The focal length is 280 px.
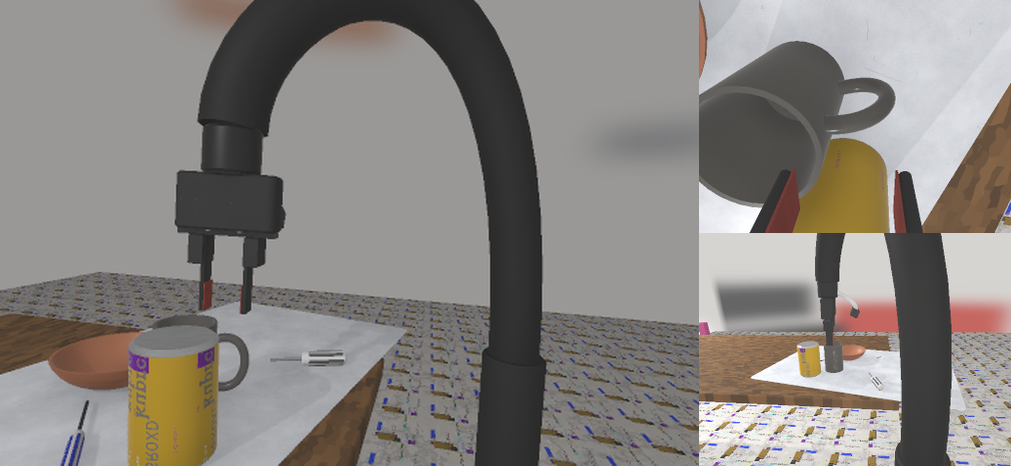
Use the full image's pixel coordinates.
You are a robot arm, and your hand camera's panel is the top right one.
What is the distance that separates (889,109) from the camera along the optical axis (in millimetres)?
144

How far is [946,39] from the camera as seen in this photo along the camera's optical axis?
193mm

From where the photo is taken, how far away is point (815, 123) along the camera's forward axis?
5.06 inches

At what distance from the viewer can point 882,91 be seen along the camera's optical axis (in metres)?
0.157

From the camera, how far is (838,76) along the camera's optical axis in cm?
19.6

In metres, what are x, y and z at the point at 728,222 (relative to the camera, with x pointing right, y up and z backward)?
(-0.127, -0.108, -0.291)

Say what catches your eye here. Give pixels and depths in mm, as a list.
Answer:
- mug [765,132]: 198 mm

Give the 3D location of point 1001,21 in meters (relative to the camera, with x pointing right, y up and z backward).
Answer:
(0.102, 0.066, -0.185)

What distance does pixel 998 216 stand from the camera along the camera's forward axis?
0.863ft

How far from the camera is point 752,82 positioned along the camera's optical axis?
0.401ft

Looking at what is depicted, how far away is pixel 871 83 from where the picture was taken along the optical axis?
177 mm
